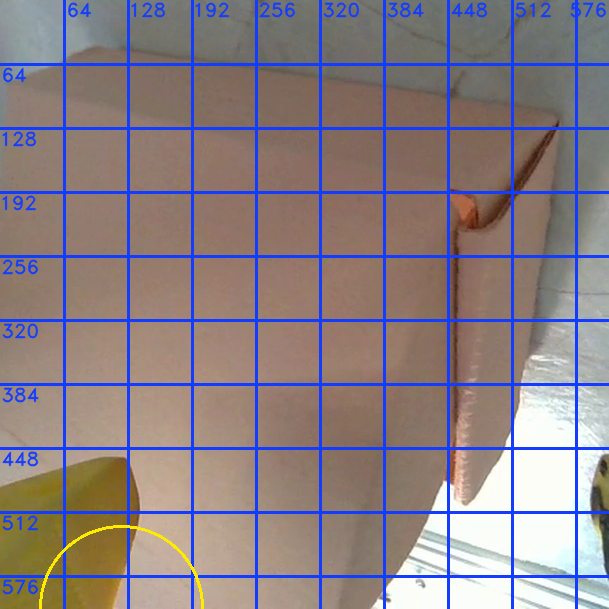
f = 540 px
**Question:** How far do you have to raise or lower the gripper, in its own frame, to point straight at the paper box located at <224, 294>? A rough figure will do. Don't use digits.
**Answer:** Eighteen millimetres up.

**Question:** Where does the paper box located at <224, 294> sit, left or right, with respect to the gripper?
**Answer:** Left.

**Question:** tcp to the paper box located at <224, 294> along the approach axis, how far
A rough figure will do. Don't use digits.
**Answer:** Thirty-six millimetres.

